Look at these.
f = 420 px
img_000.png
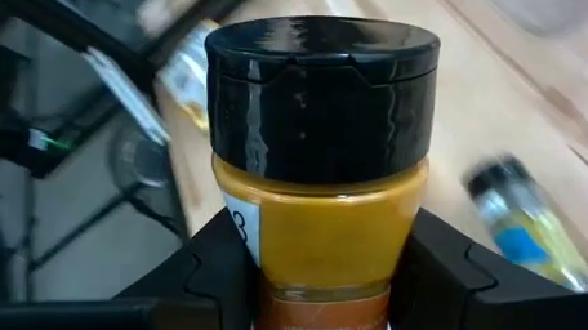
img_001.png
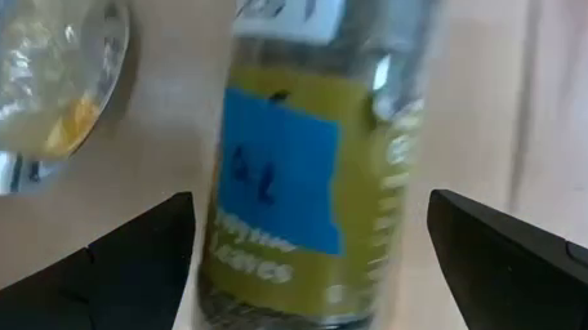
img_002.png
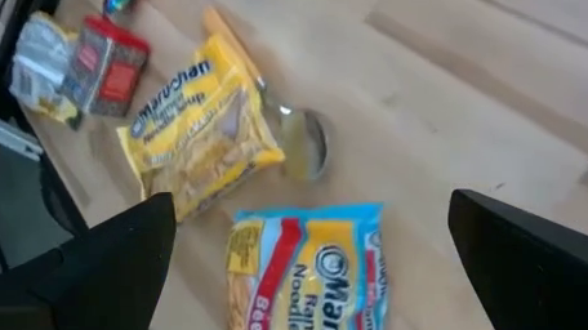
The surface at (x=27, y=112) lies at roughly 54.7 centimeters from the camera.
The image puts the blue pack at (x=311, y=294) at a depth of 24.5 centimeters.
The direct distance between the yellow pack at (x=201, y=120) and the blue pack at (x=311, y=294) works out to 14.8 centimeters.
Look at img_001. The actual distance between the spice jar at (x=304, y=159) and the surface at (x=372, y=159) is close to 1.2 centimeters.
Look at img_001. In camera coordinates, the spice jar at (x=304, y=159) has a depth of 7.7 centimeters.
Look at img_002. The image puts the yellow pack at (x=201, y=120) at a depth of 31.0 centimeters.
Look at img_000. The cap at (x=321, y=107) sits 6.3 centimeters from the camera.
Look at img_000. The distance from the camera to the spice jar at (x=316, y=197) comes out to 6.7 centimeters.
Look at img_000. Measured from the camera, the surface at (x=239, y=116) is 6.8 centimeters away.
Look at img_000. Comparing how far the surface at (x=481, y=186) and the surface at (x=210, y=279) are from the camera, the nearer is the surface at (x=210, y=279).
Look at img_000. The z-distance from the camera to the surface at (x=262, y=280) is 7.9 centimeters.
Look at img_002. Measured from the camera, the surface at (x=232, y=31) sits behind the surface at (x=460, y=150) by 10.5 centimeters.
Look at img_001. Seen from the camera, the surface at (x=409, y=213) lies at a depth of 12.7 centimeters.
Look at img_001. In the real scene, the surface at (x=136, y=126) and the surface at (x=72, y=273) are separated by 5.7 centimeters, point to point.
